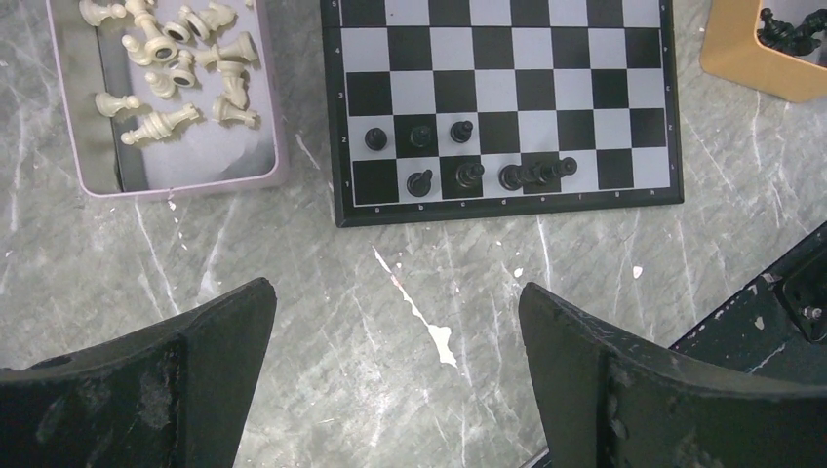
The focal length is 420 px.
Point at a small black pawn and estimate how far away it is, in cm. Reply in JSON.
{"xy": [463, 127], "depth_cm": 30.4}
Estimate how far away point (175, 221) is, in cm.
29.8
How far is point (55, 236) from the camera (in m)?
0.286
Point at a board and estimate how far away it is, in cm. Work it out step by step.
Position in the image: (549, 70)
Edge pixels: (328, 114), (676, 90)
Size in pixels = sqrt((676 - 328)**2 + (114 - 90)**2) = 349 px
Real size ~ 27.8 cm
Distance = focal length * real size / size in pixels = 420 * 27.8 / 349 = 33.5 cm
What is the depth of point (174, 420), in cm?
8.7
